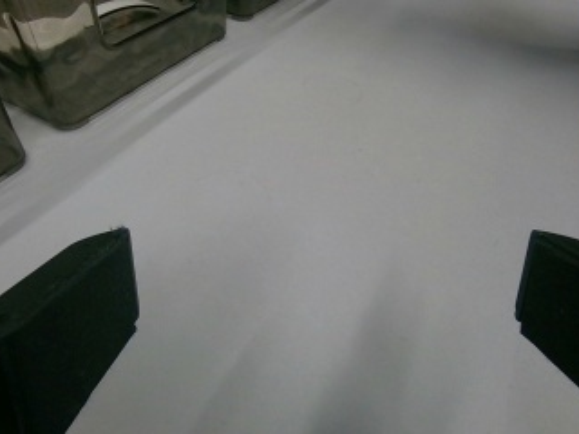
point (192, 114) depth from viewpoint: 22.7 centimeters
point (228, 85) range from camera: 25.1 centimeters
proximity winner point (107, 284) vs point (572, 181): Point (107, 284)
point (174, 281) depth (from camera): 15.7 centimeters
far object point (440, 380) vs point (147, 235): Point (147, 235)
